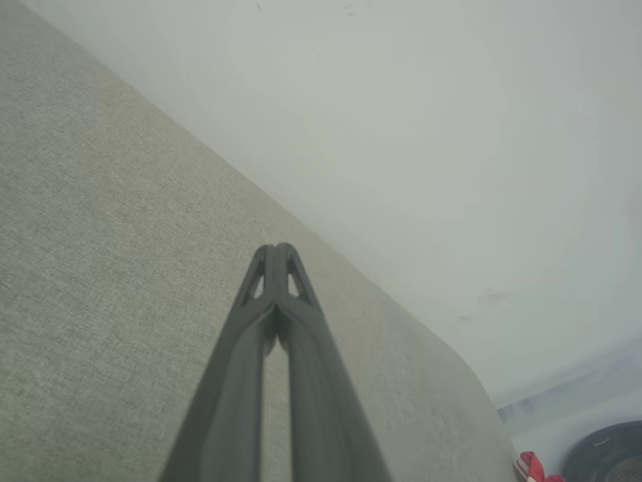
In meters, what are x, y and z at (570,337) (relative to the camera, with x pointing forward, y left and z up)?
(0.980, -0.708, -0.272)

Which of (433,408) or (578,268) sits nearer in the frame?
(433,408)

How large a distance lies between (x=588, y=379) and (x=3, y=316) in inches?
52.68

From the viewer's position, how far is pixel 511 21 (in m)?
0.52

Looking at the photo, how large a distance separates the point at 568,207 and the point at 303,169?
0.57 metres

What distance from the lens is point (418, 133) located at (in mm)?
612

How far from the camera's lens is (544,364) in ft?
3.46

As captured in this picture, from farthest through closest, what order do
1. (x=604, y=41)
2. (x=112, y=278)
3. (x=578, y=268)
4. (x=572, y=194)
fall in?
(x=578, y=268)
(x=572, y=194)
(x=604, y=41)
(x=112, y=278)

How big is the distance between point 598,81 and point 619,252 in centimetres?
43.7

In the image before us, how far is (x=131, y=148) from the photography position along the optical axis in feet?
0.93

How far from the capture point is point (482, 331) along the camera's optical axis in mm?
952

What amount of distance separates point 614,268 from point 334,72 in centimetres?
82.7

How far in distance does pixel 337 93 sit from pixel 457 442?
0.54 m

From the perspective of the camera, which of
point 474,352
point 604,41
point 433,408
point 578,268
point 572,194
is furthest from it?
point 474,352

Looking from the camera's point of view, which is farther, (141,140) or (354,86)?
(354,86)

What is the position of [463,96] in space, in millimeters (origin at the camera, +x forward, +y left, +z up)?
(578, -247, 252)

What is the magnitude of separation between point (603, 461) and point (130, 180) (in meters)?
1.28

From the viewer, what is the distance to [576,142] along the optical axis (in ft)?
2.12

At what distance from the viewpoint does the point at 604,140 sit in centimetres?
64.6

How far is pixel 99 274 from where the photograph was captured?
0.628ft

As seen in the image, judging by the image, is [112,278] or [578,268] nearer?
[112,278]

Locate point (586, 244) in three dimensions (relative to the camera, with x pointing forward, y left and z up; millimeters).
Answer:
(791, -611, -8)

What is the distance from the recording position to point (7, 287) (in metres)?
0.15
